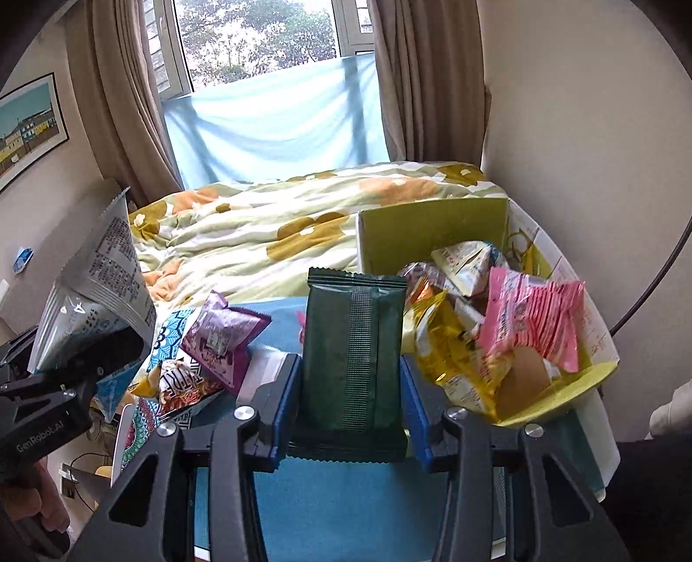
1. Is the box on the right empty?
No, it has packets in it.
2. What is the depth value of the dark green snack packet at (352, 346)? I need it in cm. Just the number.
11.4
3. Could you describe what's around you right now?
I'm in a bedroom, holding a dark green packet above a blue surface, with a bed covered in a floral quilt behind it. To the right is an open yellow-green box full of colourful snack packets, and more packets are on the left, including one held by another gripper. At the back, a window with brown curtains looks out on trees.
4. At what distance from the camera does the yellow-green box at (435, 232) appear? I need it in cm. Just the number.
37.5
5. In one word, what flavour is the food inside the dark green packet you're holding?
Unknown
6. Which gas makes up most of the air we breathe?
Nitrogen
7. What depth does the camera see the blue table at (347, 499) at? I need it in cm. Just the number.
21.6
